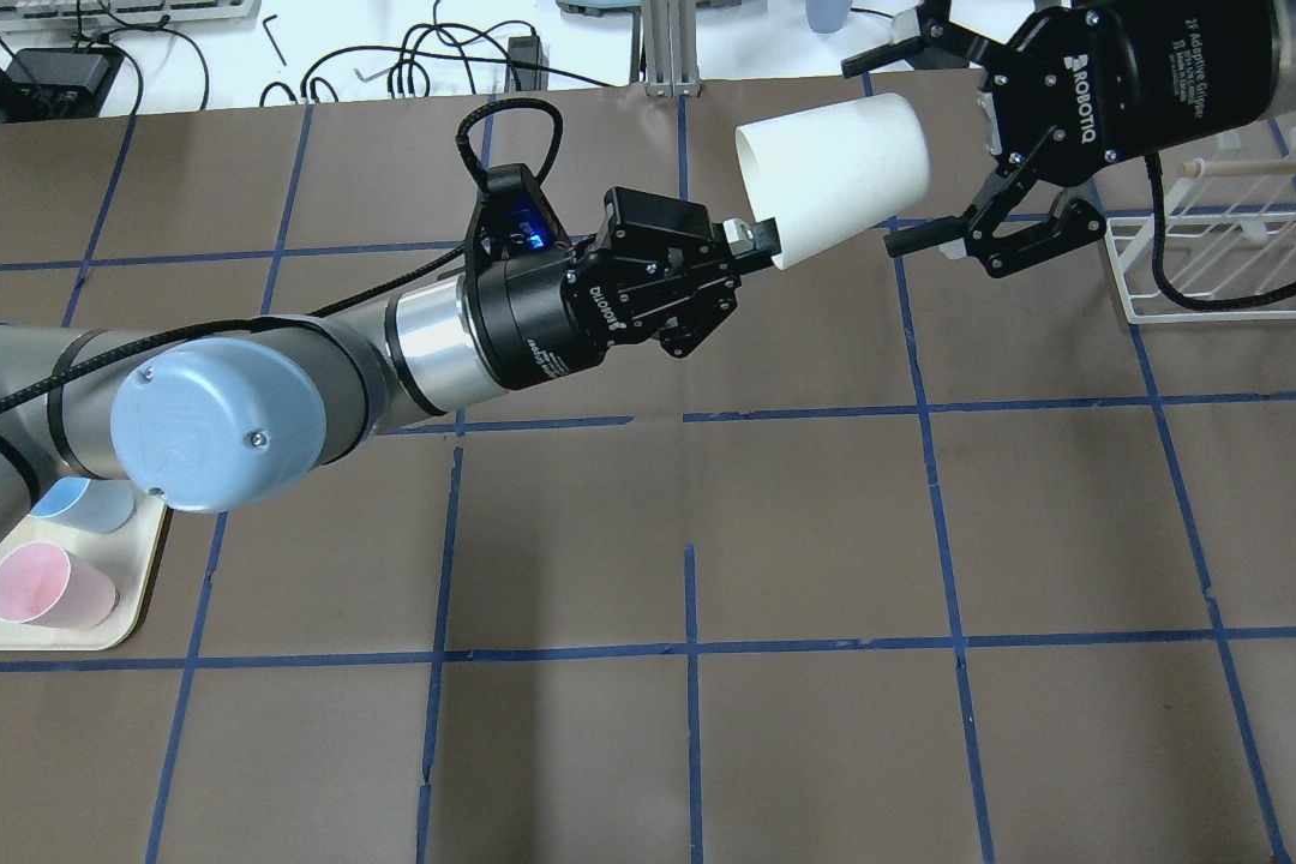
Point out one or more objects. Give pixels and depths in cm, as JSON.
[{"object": "blue cup on desk", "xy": [825, 16], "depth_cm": 117.8}, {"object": "aluminium frame post", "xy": [671, 27], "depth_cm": 97.2}]
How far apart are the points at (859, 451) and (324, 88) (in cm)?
91.9
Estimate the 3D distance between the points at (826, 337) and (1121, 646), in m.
0.411
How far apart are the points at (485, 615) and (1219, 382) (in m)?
0.782
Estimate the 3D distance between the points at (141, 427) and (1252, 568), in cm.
90.0
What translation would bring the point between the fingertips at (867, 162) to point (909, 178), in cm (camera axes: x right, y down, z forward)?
1.7, 1.2, -1.5
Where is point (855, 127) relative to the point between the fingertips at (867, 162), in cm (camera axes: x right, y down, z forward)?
-1.1, -1.0, -2.2
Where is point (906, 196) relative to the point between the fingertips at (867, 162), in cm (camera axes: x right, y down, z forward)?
1.7, 2.0, -1.1
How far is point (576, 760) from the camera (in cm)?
74.9
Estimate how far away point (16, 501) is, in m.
0.388
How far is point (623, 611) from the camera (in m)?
0.802
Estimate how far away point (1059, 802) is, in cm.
71.7
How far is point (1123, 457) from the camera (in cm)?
83.9
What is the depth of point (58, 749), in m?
0.776
